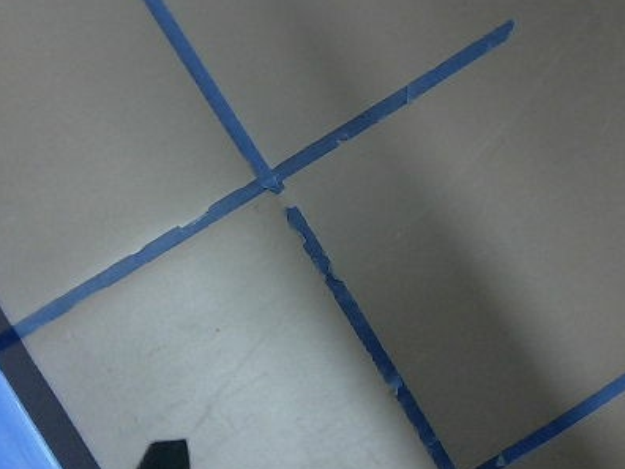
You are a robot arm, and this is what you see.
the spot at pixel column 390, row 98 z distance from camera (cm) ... 46
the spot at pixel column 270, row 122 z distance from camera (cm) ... 46
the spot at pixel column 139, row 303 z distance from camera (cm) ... 47
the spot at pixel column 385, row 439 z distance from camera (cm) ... 49
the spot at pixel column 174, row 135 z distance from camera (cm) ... 45
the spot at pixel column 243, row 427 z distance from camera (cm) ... 48
